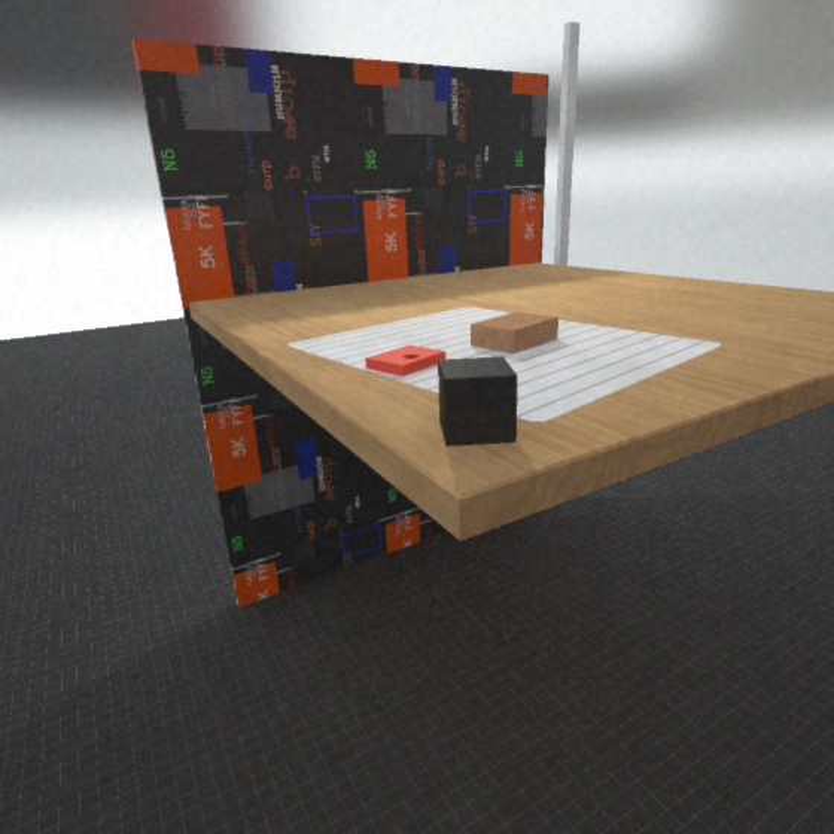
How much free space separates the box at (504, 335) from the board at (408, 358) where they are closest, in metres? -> 0.062 m
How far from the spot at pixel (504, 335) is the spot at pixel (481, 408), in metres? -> 0.240 m
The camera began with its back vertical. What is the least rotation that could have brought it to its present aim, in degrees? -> 21°
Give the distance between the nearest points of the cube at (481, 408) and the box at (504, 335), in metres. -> 0.182 m
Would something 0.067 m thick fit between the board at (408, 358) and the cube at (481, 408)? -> yes
